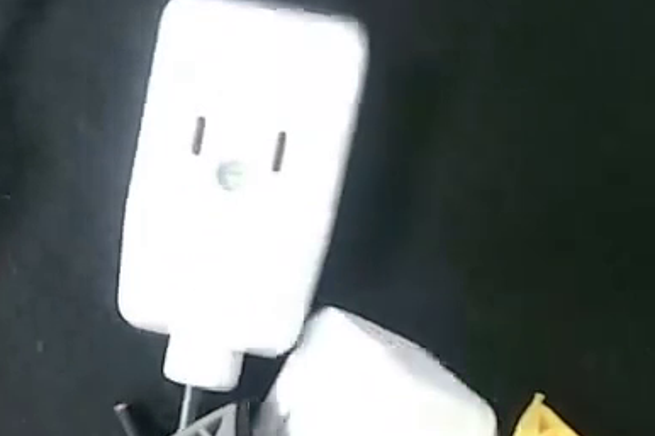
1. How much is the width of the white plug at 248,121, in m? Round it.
Approximately 0.03m.
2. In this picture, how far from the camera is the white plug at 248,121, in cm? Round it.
10cm.
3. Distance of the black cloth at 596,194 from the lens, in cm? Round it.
Close to 12cm.
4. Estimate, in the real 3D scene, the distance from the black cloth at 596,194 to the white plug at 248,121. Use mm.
approx 56mm
